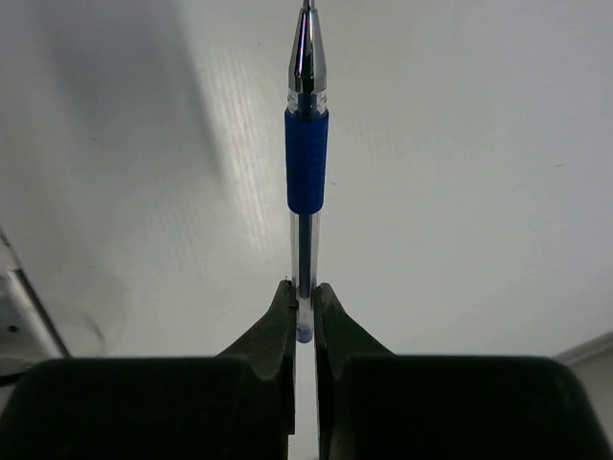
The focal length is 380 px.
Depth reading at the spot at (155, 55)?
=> Around 0.242 meters.
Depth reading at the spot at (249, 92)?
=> Around 0.267 meters.
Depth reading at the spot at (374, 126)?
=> Around 0.305 meters.
